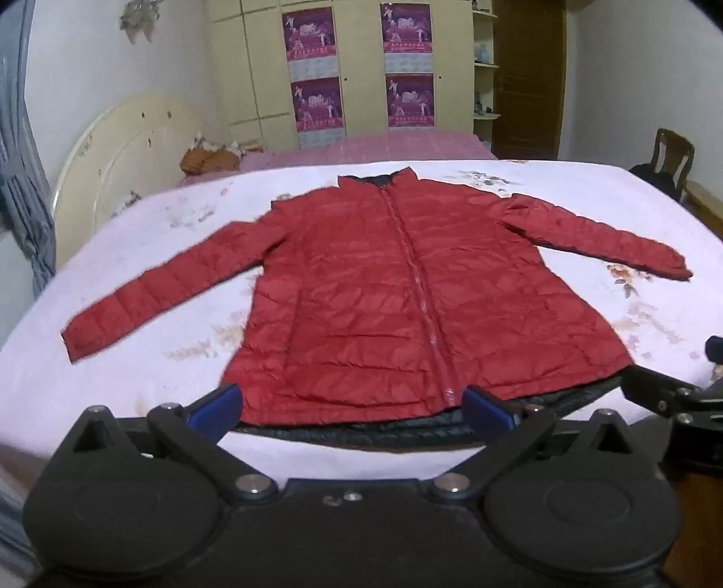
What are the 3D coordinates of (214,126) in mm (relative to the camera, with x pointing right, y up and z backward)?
(-1085, 1408, -2198)

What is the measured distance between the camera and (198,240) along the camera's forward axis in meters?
0.644

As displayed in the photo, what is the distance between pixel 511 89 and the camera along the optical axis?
8.410 ft

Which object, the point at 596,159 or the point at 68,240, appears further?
the point at 596,159

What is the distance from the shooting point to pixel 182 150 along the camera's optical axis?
1.748 m

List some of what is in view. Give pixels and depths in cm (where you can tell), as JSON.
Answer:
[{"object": "red quilted jacket", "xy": [397, 288], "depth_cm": 43.6}, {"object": "pink cover", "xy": [383, 146], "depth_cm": 192.5}, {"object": "cream headboard", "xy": [122, 153], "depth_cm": 118.9}, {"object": "chair", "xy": [673, 158]}]

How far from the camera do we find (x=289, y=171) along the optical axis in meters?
0.900

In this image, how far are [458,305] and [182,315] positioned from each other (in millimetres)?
390

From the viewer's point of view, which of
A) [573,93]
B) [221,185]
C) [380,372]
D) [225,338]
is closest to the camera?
[380,372]

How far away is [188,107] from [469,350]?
2295 millimetres

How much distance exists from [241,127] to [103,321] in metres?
2.626

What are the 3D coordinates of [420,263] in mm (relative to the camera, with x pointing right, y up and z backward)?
(96, 63, -481)

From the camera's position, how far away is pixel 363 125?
8.246 feet

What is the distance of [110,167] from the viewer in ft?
3.679

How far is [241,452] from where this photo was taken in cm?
29.2

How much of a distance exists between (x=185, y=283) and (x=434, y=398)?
42.6cm

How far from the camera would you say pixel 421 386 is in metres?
0.314

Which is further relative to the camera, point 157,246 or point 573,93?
point 573,93
